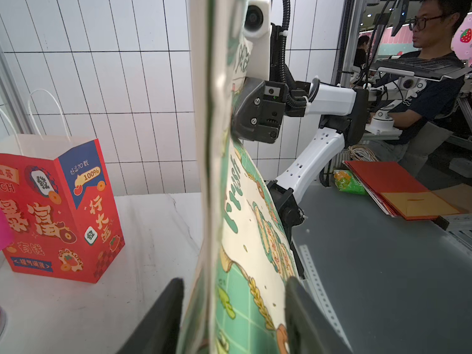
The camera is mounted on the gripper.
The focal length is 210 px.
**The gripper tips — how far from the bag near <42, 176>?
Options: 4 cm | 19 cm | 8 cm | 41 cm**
41 cm

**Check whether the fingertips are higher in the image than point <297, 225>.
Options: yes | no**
no

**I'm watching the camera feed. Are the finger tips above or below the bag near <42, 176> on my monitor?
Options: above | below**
below

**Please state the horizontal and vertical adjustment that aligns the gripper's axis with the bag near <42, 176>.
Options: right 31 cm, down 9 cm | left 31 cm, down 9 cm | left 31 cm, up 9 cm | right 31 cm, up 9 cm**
left 31 cm, down 9 cm

